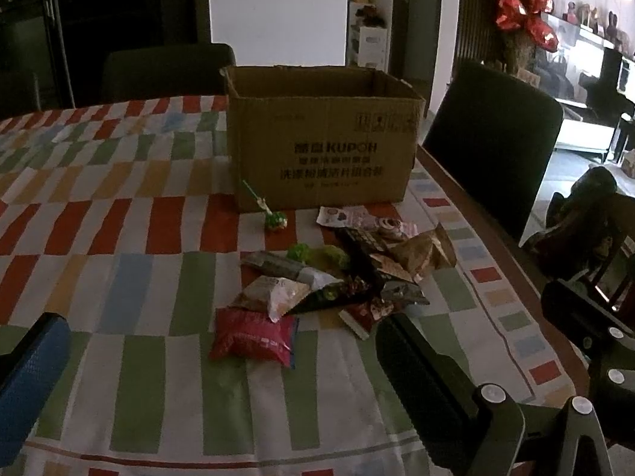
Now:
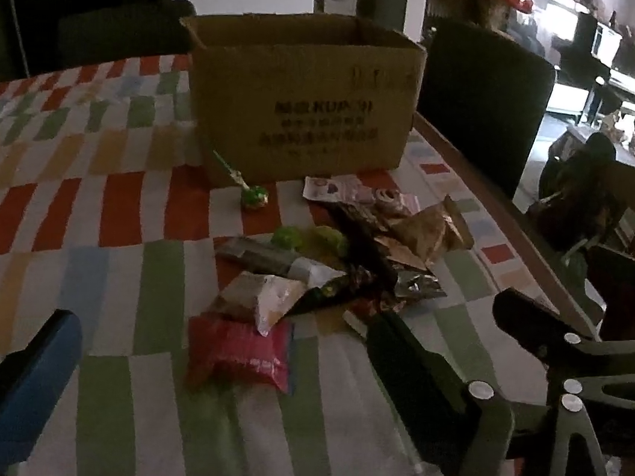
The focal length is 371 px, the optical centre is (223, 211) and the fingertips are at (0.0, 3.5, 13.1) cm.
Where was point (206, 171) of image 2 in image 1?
[237, 199]
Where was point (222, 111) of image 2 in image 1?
[250, 150]
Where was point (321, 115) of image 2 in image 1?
[333, 154]
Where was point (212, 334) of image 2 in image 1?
[233, 320]
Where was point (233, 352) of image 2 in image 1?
[248, 332]
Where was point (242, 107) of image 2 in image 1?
[268, 146]
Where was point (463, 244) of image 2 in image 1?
[448, 262]
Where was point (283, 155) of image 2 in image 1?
[300, 187]
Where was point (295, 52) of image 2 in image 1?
[312, 102]
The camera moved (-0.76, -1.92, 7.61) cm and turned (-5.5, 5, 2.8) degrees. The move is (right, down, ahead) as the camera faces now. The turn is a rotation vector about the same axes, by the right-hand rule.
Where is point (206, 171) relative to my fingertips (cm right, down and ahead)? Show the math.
Match in image 1: (237, 199)
Lens distortion: small
Without the rotation = (237, 199) rotated by (5.5, -5, -2.8) degrees = (203, 163)
Shift in y = 163 − 171 = -8 px, too small to triangulate
Estimated depth ≈ 37.4 cm
Right of the camera = (x − centre x) × depth / focal length = (206 − 223) × 37.4 / 371 = -1.7 cm
Down from the camera = (y − centre y) × depth / focal length = (171 − 211) × 37.4 / 371 = -4.0 cm
From the fingertips = (right, down, depth) − fingertips = (-1.7, -4.0, 37.4) − (0.0, 3.5, 13.1) = (-1.7, -7.5, 24.3) cm
Between the fingers? no
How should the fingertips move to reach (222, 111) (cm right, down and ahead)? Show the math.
Match in image 1: (250, 150)
Lens distortion: small
Without the rotation = (250, 150) rotated by (5.5, -5, -2.8) degrees = (214, 112)
Shift in x = 214 − 222 = -8 px, too small to triangulate
Estimated depth ≈ 32.6 cm
Right of the camera ≈ -0.1 cm
Down from the camera ≈ -9.0 cm
From the fingertips = (right, down, depth) − fingertips = (-0.1, -9.0, 32.6) − (0.0, 3.5, 13.1) = (-0.1, -12.5, 19.5) cm
Between the fingers? no
